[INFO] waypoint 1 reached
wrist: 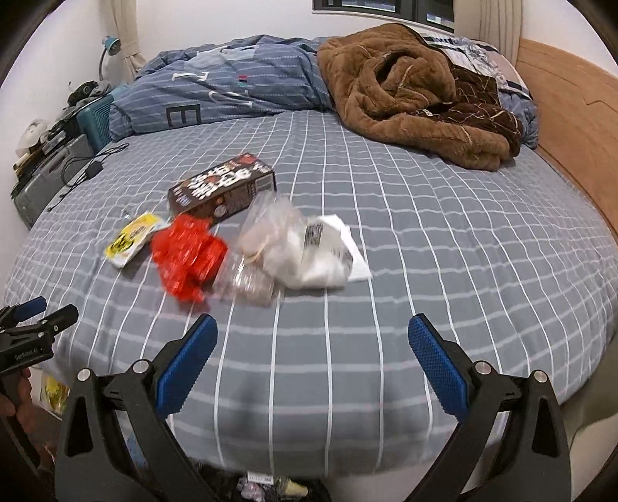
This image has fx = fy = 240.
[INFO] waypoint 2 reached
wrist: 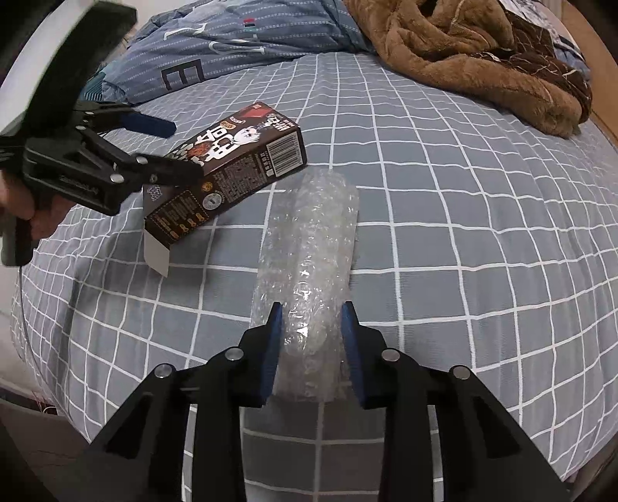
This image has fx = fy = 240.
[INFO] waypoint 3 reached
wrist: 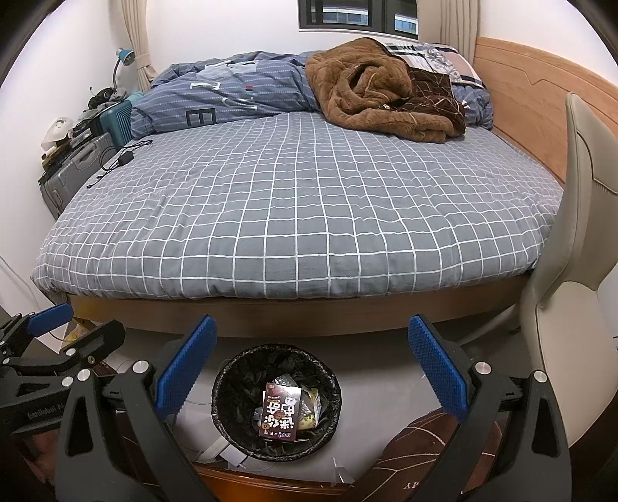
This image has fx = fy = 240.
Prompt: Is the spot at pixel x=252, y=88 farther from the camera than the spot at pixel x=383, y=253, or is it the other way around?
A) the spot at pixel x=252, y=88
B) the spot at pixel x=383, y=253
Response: A

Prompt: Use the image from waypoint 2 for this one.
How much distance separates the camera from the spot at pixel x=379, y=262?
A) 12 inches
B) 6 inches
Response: B

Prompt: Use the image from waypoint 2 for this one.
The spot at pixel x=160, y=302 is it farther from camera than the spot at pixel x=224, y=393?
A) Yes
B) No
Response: A

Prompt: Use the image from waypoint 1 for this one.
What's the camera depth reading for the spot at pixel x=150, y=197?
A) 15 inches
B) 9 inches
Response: A

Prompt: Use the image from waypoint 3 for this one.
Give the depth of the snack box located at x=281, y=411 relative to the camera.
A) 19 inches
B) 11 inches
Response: A

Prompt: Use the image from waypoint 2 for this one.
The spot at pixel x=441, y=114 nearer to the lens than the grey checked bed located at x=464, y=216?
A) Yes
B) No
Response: B

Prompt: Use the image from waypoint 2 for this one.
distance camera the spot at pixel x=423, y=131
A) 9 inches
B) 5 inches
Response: A

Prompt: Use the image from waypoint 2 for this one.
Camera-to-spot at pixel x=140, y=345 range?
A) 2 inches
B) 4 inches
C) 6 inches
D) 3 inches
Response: C

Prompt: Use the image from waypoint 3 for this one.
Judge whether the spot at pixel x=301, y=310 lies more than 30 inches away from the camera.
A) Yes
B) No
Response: B

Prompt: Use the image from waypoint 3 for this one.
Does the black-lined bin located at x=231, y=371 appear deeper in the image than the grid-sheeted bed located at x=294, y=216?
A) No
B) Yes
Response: B

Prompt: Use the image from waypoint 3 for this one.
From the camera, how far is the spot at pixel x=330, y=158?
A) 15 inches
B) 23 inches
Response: B

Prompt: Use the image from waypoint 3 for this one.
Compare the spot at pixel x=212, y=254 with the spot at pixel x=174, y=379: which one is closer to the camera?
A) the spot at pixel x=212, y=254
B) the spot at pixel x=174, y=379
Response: B

